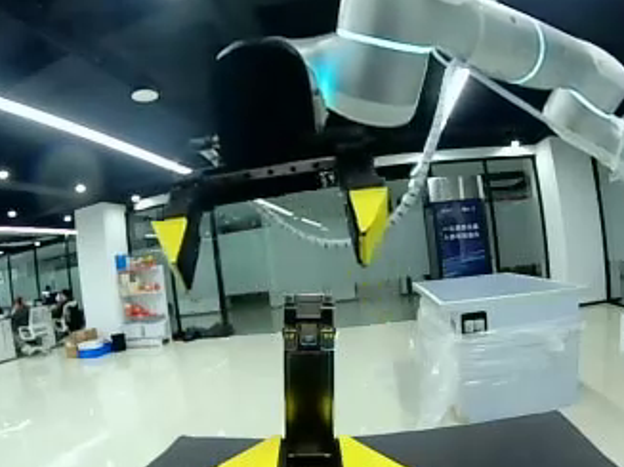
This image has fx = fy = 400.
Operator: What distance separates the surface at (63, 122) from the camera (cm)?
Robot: Approx. 272.4 cm.
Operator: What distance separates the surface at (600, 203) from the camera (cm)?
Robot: Approx. 477.5 cm.
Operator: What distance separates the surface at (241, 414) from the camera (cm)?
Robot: Approx. 275.7 cm.
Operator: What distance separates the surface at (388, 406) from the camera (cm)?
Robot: Approx. 261.2 cm.
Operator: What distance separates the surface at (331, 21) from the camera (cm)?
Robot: Approx. 264.6 cm.
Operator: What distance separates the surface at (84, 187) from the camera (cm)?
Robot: Approx. 523.6 cm.
